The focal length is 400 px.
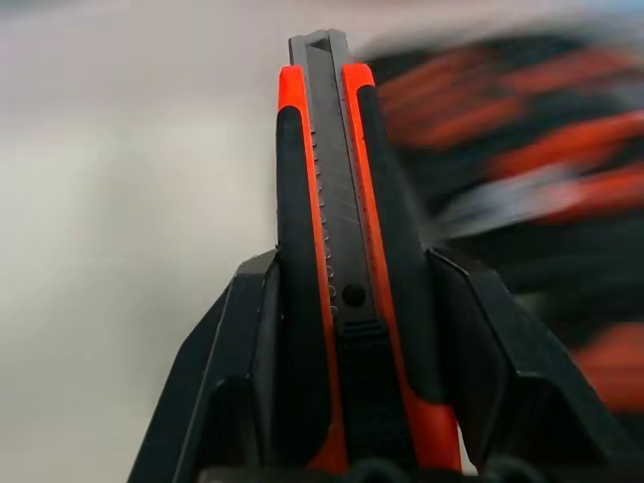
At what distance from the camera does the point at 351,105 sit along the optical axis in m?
0.115

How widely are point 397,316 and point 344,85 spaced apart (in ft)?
0.251

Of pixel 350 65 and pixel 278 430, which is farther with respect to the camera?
pixel 350 65

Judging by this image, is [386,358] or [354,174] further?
[354,174]

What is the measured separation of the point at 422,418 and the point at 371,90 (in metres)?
0.091

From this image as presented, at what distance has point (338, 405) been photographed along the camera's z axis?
0.073 metres

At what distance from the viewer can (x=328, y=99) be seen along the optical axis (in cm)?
12.1

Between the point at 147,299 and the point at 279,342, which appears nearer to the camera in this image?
the point at 279,342

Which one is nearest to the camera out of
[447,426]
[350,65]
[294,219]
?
[447,426]

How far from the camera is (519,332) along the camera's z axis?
0.061 metres

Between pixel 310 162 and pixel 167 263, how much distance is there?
0.058 meters

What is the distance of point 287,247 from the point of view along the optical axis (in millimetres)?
93

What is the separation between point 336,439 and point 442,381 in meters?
0.022

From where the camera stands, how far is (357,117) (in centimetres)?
11.2

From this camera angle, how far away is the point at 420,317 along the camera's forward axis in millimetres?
81

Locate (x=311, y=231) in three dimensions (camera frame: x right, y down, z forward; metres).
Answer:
(-0.002, -0.003, 0.094)

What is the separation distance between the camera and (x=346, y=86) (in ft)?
0.393

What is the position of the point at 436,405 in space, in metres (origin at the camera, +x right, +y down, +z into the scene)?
(0.021, 0.030, 0.072)

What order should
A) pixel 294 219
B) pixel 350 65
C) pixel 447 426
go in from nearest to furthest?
1. pixel 447 426
2. pixel 294 219
3. pixel 350 65

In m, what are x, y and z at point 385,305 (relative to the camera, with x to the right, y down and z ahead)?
(0.013, 0.013, 0.083)

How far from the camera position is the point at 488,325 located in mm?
63

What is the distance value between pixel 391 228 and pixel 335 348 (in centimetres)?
3.1

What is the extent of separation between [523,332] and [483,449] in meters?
0.020
